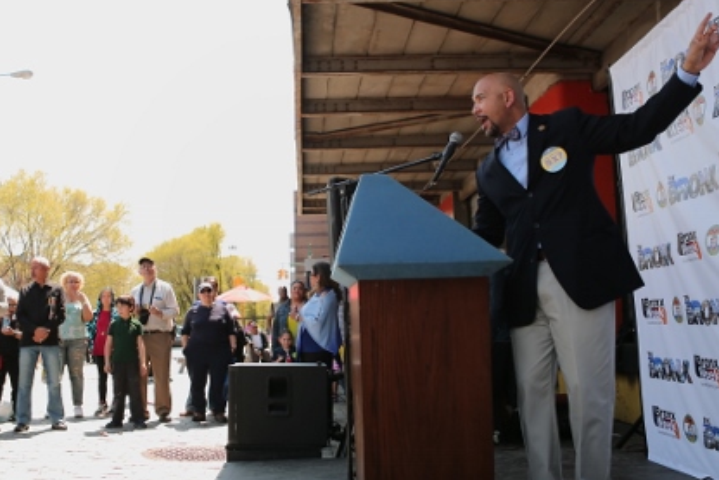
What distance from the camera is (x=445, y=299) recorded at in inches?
120

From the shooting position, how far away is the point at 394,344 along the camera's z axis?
2996 mm

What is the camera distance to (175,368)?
28.6 metres

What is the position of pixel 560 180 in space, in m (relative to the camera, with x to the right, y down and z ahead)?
(0.89, -0.27, 3.58)

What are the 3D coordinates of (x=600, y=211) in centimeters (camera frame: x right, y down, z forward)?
(107, -13, 358)

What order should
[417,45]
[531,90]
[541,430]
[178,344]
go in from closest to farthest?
[541,430] → [417,45] → [531,90] → [178,344]

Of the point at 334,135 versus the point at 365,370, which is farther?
the point at 334,135

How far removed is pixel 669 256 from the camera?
527 centimetres

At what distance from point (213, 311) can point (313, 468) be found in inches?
167

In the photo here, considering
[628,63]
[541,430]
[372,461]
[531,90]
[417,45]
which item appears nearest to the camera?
[372,461]

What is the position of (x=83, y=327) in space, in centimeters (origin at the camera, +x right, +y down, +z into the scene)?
(-373, 118, 1049)

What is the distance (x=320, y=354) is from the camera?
862 cm

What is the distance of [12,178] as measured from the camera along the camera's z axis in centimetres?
4593

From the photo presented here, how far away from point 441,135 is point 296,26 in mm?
5260

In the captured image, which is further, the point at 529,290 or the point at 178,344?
the point at 178,344

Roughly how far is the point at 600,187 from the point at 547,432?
586cm

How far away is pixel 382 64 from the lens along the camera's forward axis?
894cm

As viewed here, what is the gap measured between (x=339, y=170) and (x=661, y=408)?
382 inches

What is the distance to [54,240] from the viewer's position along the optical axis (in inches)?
1866

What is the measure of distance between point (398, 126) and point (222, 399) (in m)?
4.57

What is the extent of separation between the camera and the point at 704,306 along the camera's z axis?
4.86 m

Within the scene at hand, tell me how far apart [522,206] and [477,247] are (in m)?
0.71

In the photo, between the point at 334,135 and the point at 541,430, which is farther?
the point at 334,135
